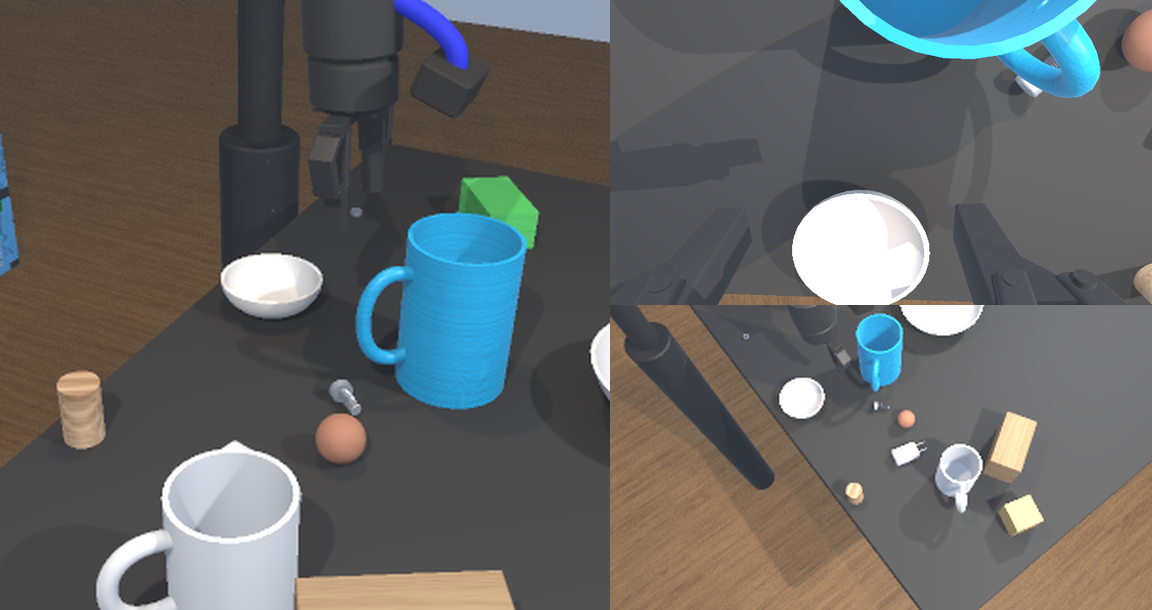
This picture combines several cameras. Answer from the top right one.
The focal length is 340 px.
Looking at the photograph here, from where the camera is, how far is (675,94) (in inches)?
7.72

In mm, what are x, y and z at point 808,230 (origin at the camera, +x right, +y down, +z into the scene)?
(-44, 47, 209)

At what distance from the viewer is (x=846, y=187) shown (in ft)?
0.707

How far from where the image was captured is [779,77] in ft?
0.632

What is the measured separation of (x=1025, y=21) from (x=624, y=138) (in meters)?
0.225

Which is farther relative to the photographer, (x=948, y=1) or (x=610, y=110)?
(x=610, y=110)

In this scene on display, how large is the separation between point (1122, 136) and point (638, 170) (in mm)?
294

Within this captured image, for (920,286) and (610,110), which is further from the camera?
(920,286)

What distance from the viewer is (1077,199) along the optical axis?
0.714ft

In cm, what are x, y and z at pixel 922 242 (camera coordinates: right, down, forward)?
(2.4, 5.3, 20.0)

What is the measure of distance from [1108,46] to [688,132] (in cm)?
24.4

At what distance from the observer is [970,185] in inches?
8.45

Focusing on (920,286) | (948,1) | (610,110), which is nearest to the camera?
(948,1)

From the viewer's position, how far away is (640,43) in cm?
18.6

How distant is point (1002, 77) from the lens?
192 mm

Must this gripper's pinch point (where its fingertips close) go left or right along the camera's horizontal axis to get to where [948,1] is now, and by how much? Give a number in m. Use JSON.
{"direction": "right", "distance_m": 0.044}

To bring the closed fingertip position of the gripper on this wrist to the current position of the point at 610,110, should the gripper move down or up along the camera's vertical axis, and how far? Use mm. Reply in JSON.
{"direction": "up", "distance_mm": 47}

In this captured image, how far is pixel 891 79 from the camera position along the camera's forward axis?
0.631 feet

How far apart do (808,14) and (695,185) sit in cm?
12.7

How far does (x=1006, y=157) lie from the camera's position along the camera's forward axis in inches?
8.19

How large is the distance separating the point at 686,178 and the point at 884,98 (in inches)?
5.27

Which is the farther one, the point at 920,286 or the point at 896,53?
the point at 920,286

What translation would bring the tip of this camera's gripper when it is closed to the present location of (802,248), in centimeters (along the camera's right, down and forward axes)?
(-3.8, 3.6, 10.1)

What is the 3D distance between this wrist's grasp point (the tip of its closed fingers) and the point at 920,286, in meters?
0.157

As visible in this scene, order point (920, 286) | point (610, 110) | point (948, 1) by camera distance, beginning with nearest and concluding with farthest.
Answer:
1. point (948, 1)
2. point (610, 110)
3. point (920, 286)

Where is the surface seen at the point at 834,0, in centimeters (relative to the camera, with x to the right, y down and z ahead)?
(-2.4, -7.9, 17.9)

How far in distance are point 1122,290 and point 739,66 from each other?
293 mm
